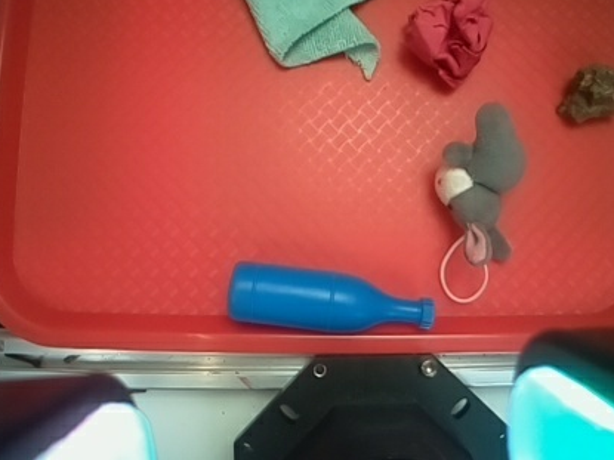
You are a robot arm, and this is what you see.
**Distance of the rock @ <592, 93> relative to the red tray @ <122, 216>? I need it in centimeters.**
29.0 centimeters.

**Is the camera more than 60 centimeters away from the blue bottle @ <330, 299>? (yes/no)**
No.

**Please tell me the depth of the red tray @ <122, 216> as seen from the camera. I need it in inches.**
11.7 inches.

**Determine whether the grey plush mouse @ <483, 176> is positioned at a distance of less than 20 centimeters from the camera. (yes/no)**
No.

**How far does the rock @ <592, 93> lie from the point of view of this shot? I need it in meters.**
0.271 meters.

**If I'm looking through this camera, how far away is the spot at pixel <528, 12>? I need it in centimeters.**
29.5 centimeters.

